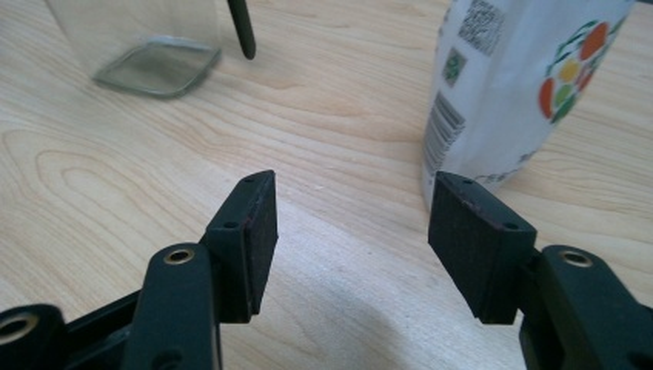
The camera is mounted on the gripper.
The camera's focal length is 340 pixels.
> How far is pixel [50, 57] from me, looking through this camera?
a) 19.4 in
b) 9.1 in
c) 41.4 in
b) 9.1 in
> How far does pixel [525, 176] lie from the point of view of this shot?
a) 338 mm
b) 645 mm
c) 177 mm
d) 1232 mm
c) 177 mm
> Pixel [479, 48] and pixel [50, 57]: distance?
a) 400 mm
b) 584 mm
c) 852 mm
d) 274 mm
d) 274 mm
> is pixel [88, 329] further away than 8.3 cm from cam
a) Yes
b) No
b) No
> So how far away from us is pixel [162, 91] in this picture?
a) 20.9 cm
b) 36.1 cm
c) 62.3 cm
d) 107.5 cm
a) 20.9 cm
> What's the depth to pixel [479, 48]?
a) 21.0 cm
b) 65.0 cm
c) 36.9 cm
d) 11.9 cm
d) 11.9 cm
